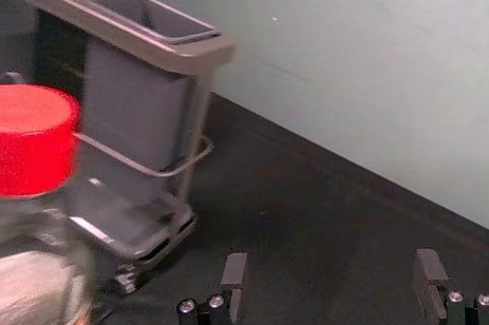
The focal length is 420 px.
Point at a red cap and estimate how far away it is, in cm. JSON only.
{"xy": [21, 126], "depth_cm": 11.2}
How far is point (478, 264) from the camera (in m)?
0.40
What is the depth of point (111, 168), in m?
0.27
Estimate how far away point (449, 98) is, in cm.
73.0
